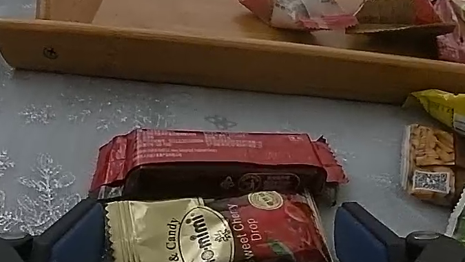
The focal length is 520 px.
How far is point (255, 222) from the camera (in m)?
0.156
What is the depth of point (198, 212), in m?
0.157
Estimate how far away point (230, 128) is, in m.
0.225
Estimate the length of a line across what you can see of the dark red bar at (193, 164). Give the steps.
Actual size: about 9.3 cm
Edge pixels: (96, 164), (340, 164)
Size in pixels = 340 - 96 = 244 px
